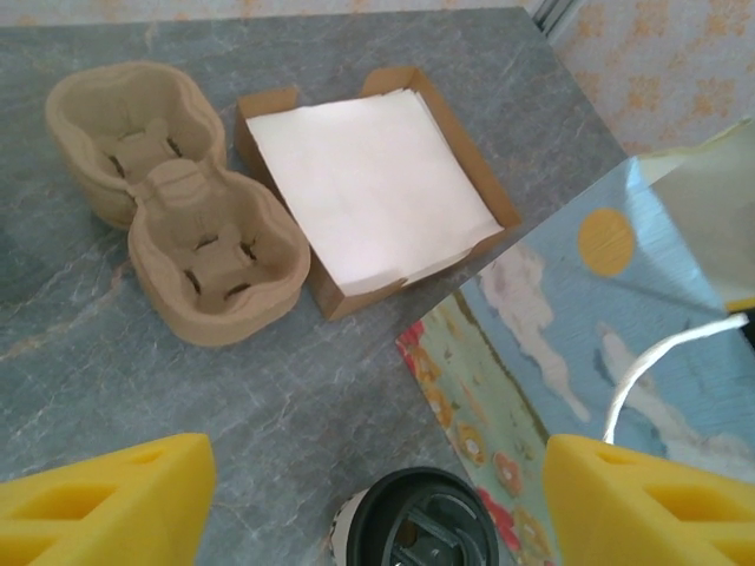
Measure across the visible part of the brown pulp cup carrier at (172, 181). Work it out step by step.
Physical size ≈ 21.8 cm
Opposite edges: (100, 67), (263, 325)
Size in pixels = √((263 − 100)² + (325 − 67)²) = 305 px
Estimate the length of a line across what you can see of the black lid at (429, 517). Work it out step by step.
Physical size ≈ 7.7 cm
Opposite edges: (354, 517), (488, 517)
Size in pixels = 488 − 354 = 134 px
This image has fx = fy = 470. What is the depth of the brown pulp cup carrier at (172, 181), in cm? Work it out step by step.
Depth = focal length × physical size ÷ size in pixels = 470 × 21.8 ÷ 305 = 33.6 cm
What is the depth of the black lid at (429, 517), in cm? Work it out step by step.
Depth = focal length × physical size ÷ size in pixels = 470 × 7.7 ÷ 134 = 27.0 cm
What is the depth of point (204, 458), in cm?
9.0
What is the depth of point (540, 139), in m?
0.602
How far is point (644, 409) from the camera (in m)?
0.212
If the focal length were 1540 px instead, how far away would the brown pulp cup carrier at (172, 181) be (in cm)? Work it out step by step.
Depth = focal length × physical size ÷ size in pixels = 1540 × 21.8 ÷ 305 = 110.1 cm
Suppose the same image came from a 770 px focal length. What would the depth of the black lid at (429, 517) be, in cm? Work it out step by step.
Depth = focal length × physical size ÷ size in pixels = 770 × 7.7 ÷ 134 = 44.2 cm
